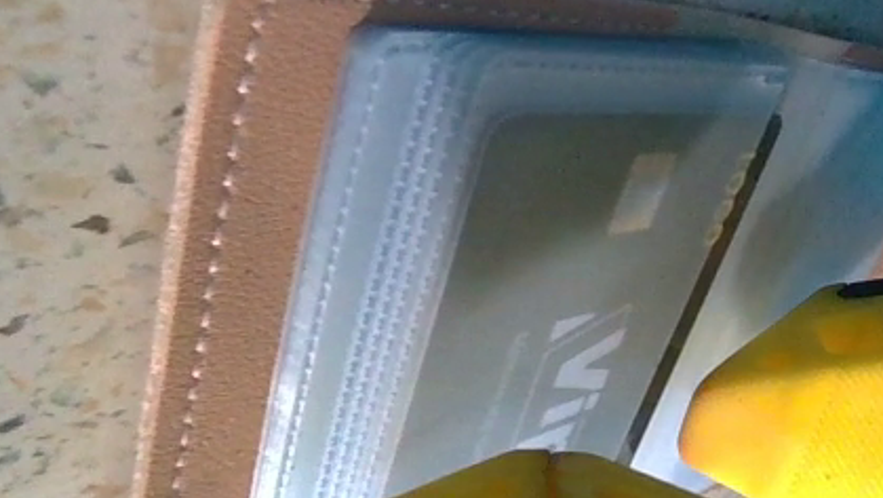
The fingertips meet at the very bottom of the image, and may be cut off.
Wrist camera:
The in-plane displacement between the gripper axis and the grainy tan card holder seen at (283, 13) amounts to 22 millimetres left and 55 millimetres up.
